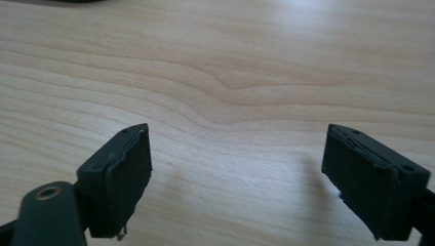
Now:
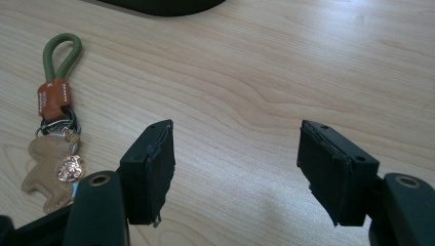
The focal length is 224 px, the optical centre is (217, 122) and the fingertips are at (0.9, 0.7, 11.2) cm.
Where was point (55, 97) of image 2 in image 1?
out of view
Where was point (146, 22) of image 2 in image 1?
[67, 12]
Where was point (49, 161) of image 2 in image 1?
out of view
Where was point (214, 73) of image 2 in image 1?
[159, 63]
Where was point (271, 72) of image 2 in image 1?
[231, 50]
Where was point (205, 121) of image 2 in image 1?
[152, 128]
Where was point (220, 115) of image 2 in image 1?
[170, 117]
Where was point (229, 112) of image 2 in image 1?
[181, 111]
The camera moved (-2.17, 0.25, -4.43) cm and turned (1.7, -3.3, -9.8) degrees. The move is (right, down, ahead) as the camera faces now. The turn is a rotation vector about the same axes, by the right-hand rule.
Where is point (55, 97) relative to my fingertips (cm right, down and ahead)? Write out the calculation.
In image 1: out of view, so can't triangulate
Estimated depth ≈ 18.2 cm
Right of the camera ≈ -13.3 cm
Down from the camera ≈ -2.1 cm
From the fingertips = (right, down, depth) − fingertips = (-13.3, -2.1, 18.2) − (0.9, 0.7, 11.2) = (-14.2, -2.8, 7.0) cm
Would the fingertips close on that exact spot? no
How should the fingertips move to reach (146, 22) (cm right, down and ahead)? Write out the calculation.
In image 1: (67, 12)
Lens distortion: small
With the camera's turn undone = (67, 12) rotated by (-1.7, 3.3, 9.8) degrees = (106, 2)
Disparity in x = 106 − 146 = -40 px
Pixels from centre = 106 − 217 = -111 px
Depth = (focal length × move right − pixels from centre × move ahead) ÷ disparity = (224 × (-2.17) − (-111) × (-4.43)) ÷ (-40) = (-486.08 − 491.73) ÷ (-40) = -977.81 ÷ (-40) = 24.4 cm
Right of the camera ≈ -7.8 cm
Down from the camera ≈ -11.1 cm
From the fingertips = (right, down, depth) − fingertips = (-7.8, -11.1, 24.4) − (0.9, 0.7, 11.2) = (-8.7, -11.8, 13.2) cm
Would the fingertips close on that exact spot? no
